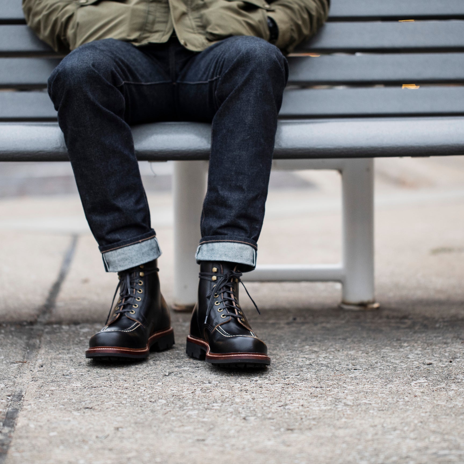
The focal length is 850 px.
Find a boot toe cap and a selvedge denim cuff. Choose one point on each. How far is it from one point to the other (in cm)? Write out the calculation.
Boot toe cap: pixel (238, 345), depth ≈ 153.5 cm
Selvedge denim cuff: pixel (227, 253), depth ≈ 158.5 cm
Offset in the image plane ≈ 16.7 cm
Depth offset = 158.5 - 153.5 = 5.0 cm
Total distance = √(offset in the image plane² + depth offset²) = √(16.7² + 5.0²) = 17.4 cm
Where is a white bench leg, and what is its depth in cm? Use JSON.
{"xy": [358, 233], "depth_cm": 212.6}
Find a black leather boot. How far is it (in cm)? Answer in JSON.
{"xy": [223, 321], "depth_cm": 157.6}
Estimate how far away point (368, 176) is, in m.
2.107
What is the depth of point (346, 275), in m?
2.159
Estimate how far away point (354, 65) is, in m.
1.993
